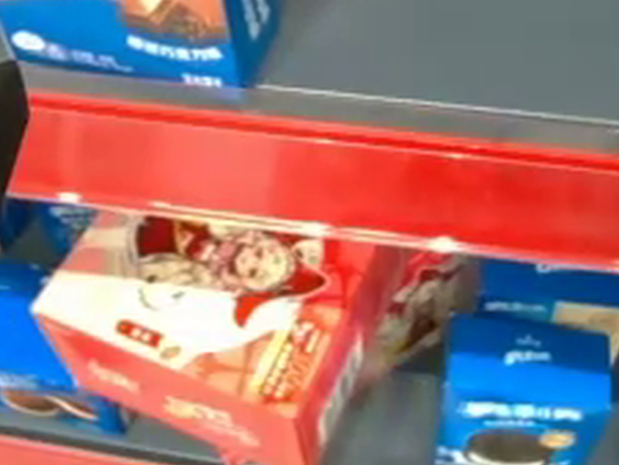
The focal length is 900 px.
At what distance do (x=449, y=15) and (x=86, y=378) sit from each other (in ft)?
0.98

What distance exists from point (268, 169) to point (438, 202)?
0.181ft

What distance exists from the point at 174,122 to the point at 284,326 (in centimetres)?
17.3

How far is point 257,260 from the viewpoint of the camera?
1.508 feet

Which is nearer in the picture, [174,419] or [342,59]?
[342,59]

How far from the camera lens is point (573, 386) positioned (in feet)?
1.73

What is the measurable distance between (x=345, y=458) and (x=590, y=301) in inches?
7.82

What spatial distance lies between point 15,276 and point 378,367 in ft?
0.84

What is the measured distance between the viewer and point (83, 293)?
0.45m

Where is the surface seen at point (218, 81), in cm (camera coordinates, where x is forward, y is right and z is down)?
(27.8, -2.8, -4.8)

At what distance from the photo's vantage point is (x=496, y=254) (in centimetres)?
28.9

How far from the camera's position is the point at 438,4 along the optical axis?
0.999 feet

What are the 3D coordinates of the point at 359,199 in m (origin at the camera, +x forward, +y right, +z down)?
(0.289, 0.016, -0.011)

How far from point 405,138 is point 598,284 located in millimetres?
319

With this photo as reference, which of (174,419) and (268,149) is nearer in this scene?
(268,149)

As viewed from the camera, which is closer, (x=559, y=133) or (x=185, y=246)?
(x=559, y=133)

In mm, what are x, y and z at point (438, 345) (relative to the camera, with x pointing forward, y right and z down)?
(661, 94, 80)

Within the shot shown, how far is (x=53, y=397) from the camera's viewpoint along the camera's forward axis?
0.62 meters

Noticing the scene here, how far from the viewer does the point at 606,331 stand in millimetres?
557

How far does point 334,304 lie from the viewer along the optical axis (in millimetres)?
443

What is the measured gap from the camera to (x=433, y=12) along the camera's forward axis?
303 mm
